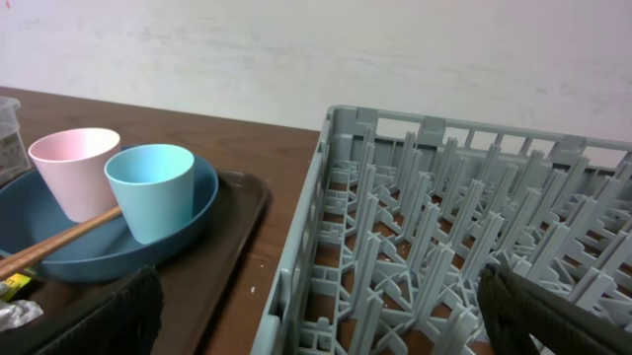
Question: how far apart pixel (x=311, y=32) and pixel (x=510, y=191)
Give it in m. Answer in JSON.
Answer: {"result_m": 0.391}

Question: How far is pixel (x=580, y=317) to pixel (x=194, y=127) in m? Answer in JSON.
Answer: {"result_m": 0.604}

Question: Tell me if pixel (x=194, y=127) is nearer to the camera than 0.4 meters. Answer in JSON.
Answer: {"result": false}

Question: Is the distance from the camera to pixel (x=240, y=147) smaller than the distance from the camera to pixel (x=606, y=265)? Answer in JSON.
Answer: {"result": false}

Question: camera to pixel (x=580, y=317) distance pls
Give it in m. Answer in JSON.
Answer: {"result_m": 0.063}

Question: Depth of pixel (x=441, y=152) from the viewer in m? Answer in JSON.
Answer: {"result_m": 0.446}

